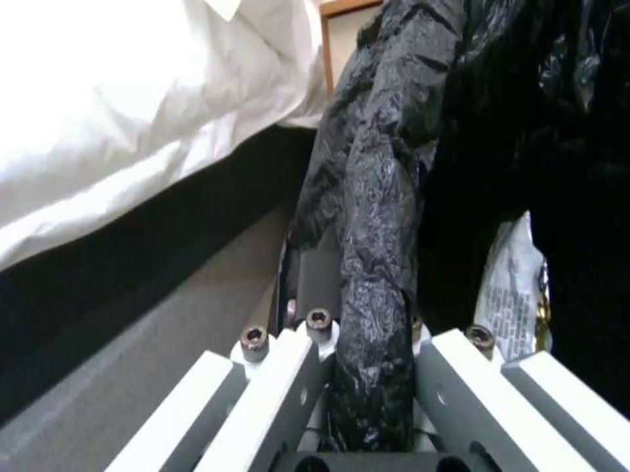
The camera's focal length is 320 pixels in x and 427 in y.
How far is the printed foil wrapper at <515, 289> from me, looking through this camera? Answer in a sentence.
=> From the lens, the printed foil wrapper at <515, 289> is about 7.5 in away.
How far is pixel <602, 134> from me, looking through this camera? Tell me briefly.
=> From the lens, pixel <602, 134> is about 6.5 in away.
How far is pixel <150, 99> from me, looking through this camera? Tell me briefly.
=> From the lens, pixel <150, 99> is about 13.0 in away.
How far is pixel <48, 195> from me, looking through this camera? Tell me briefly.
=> From the lens, pixel <48, 195> is about 10.8 in away.
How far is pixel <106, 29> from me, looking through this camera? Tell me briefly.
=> From the lens, pixel <106, 29> is about 11.7 in away.
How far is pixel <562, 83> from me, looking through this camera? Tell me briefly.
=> From the lens, pixel <562, 83> is about 6.4 in away.
